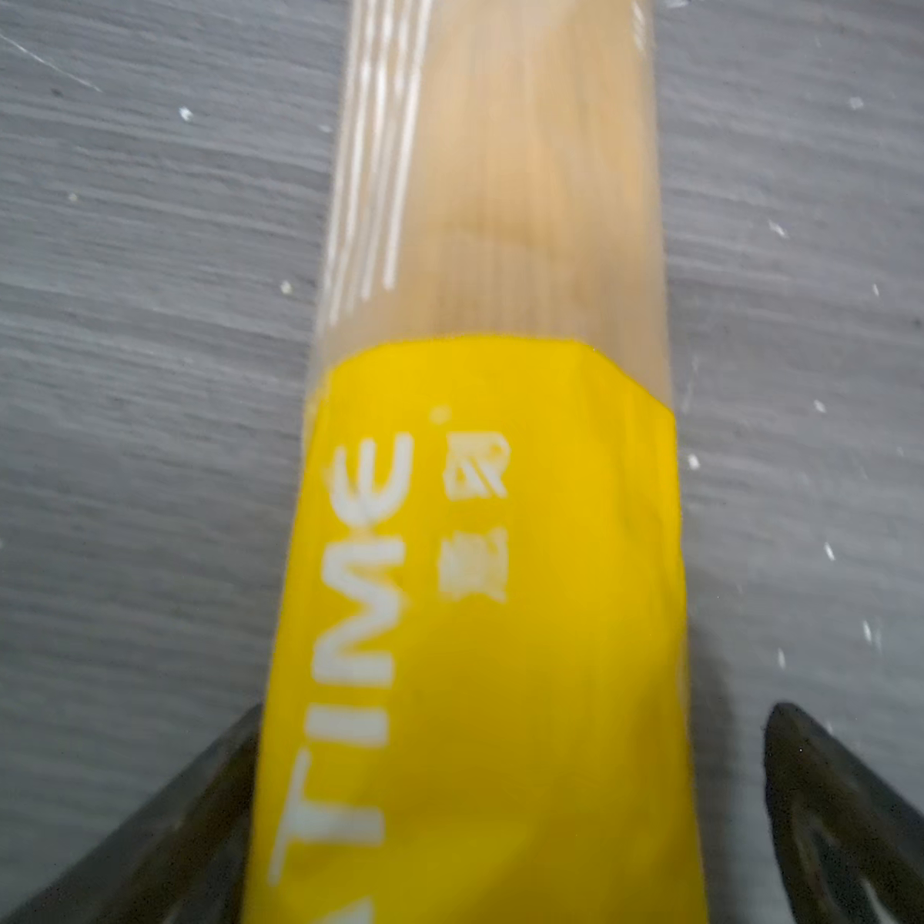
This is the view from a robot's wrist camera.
How big is the sideways gap from the hand to the yellow PASTATIME bag at column 473, row 787, and which way in centimeters?
left: 0.5
depth from camera for the yellow PASTATIME bag at column 473, row 787
I need it in centimeters.
6.0
